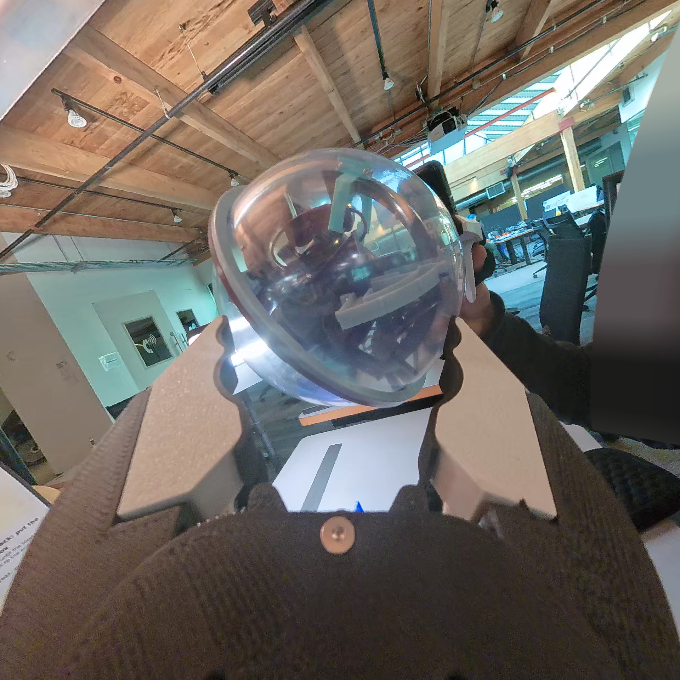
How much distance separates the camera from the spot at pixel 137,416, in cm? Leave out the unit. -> 7.7
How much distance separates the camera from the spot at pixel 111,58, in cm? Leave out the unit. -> 204.3
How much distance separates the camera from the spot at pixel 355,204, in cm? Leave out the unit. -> 12.9
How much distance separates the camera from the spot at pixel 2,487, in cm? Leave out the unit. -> 34.7
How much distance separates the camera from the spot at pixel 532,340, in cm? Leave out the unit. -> 30.6
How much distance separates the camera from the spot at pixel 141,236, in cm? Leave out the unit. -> 476.7
